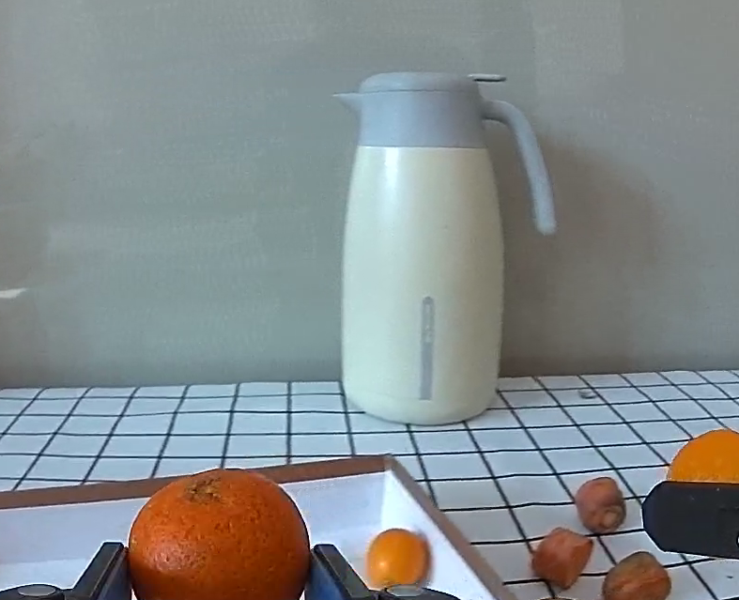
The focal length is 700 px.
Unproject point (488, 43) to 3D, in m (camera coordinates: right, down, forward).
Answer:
(0.120, -0.242, 0.630)

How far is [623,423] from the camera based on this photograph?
0.563 m

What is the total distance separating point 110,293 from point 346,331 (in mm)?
235

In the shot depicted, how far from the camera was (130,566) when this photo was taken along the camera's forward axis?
0.128 metres

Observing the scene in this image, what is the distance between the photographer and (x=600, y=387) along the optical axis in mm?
646

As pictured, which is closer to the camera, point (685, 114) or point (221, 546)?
point (221, 546)

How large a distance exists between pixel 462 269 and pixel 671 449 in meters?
0.221

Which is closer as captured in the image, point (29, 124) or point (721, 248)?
point (29, 124)

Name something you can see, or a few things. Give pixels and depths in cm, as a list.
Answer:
- small orange fruit (394, 558): 33.2 cm
- checked tablecloth (126, 419): 55.2 cm
- grey lid (420, 115): 51.6 cm
- dark orange tangerine (217, 554): 12.6 cm

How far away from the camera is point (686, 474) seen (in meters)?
0.179

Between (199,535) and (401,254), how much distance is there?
1.349 ft

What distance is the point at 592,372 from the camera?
0.703 meters

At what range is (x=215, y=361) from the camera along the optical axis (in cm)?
66.0

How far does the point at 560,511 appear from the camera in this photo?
0.427 meters

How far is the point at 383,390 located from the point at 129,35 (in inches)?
15.48

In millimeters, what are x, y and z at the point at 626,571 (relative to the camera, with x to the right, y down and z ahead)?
(136, 130, 321)

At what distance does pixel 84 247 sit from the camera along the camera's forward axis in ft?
2.054

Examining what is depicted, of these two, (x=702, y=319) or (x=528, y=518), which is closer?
(x=528, y=518)
